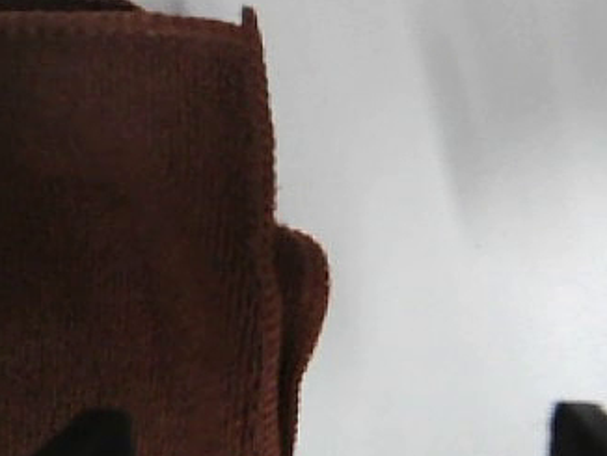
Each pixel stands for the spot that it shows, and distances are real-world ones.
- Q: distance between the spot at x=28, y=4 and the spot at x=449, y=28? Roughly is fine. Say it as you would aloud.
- Eleven centimetres.
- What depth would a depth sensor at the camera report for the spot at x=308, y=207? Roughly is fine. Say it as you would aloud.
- Twenty-two centimetres.
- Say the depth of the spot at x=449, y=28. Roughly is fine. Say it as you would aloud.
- Twenty-five centimetres.
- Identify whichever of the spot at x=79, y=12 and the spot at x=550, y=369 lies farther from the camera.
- The spot at x=550, y=369.
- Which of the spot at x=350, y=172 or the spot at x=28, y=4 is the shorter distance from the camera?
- The spot at x=28, y=4.
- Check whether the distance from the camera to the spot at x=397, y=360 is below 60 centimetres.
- Yep.
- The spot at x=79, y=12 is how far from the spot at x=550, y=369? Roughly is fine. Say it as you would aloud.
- Seventeen centimetres.
